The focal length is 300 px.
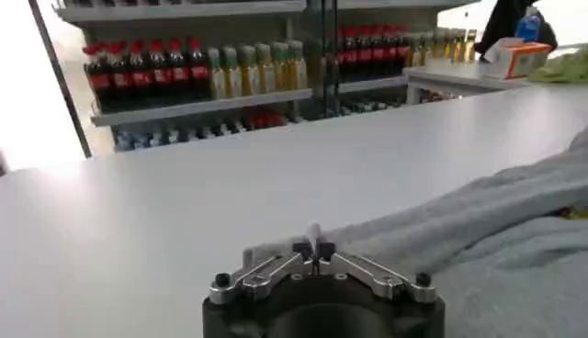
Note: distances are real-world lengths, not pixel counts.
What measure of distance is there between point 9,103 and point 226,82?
1.212 metres

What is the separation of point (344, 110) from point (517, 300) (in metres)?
1.423

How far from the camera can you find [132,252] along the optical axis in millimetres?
265

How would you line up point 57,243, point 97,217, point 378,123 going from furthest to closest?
point 378,123 > point 97,217 > point 57,243

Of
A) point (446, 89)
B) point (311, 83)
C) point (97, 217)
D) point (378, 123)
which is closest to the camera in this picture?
point (97, 217)

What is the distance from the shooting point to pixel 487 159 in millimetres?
400

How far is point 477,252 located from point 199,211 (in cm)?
25.9

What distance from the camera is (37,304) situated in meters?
0.216

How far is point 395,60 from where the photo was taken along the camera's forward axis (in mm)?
1488

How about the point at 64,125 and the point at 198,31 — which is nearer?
the point at 198,31

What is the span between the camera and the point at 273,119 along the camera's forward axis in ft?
4.596

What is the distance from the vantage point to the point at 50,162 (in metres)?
1.690

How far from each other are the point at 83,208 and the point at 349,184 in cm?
30.6

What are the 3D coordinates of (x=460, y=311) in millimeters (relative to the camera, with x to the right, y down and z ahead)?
(104, 87, 189)

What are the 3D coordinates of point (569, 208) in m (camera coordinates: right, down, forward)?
(0.258, 0.033, 0.283)

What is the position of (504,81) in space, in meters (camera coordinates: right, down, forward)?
(0.647, -0.283, 0.927)

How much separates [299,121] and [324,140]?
3.171ft

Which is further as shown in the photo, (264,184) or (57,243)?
(264,184)

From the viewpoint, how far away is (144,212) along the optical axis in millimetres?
326

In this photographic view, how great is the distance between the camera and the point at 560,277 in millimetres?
209

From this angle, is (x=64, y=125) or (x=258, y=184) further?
(x=64, y=125)

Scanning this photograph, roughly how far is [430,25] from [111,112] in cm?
182.3

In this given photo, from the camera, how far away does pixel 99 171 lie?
0.438 m
